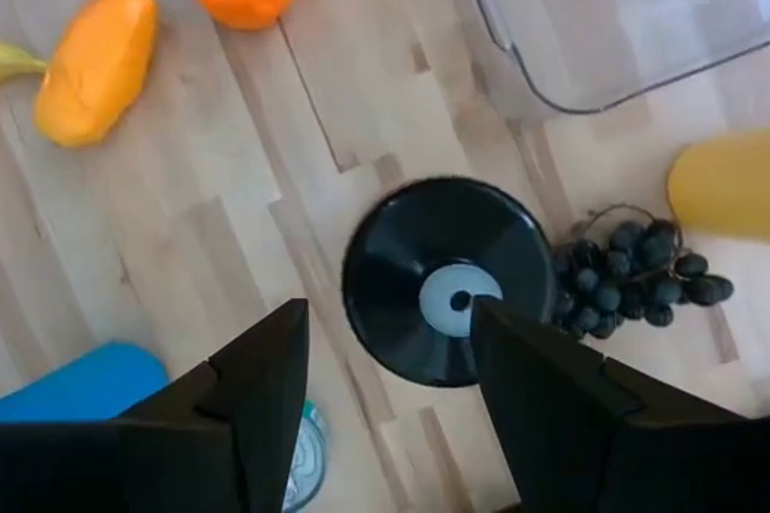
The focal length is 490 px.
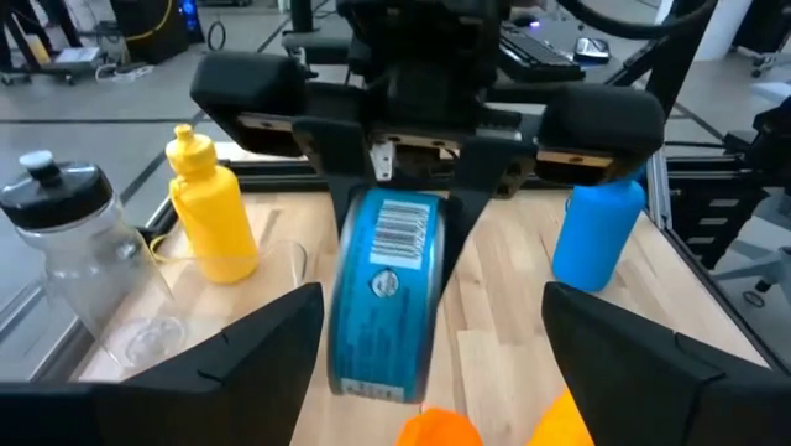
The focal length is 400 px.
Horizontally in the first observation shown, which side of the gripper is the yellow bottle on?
right

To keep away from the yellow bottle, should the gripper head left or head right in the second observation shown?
right

